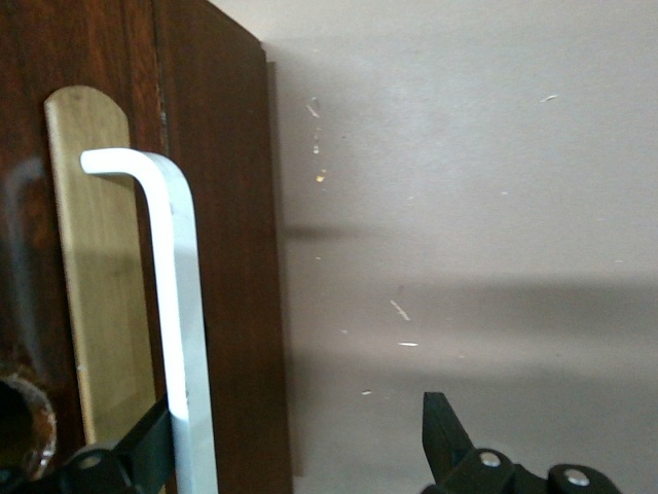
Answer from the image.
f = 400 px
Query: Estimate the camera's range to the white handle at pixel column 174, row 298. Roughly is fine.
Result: 13 cm
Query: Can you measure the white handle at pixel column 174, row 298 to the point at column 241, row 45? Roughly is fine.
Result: 17 cm
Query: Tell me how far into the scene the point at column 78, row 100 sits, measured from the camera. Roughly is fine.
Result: 14 cm
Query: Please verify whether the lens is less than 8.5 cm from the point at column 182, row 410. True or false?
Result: False
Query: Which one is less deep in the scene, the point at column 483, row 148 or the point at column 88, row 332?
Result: The point at column 88, row 332
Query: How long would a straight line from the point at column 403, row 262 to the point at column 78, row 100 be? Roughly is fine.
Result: 19 cm
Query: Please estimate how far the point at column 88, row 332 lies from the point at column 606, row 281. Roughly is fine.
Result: 25 cm
